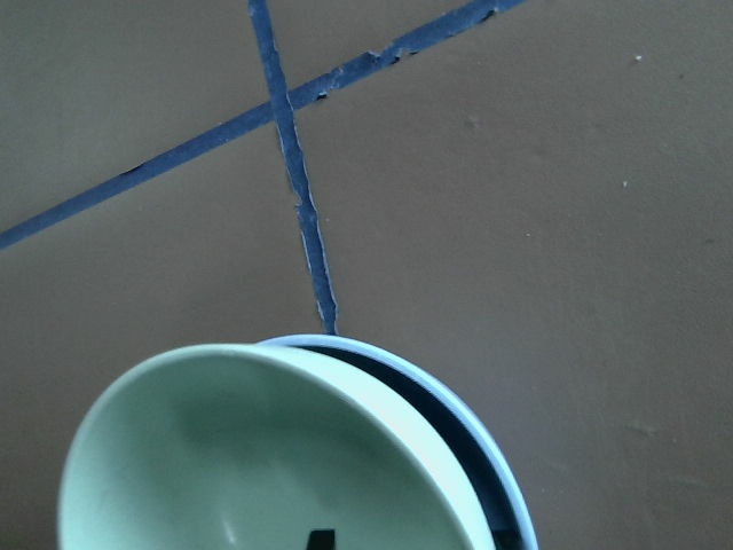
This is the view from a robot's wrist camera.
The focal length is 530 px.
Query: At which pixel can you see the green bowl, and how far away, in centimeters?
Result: x=228, y=458, 18.9 centimetres
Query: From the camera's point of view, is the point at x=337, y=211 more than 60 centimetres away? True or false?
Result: false
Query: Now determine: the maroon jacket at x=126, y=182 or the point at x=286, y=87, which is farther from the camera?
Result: maroon jacket not found
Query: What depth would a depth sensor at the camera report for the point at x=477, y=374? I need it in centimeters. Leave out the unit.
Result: 20.7
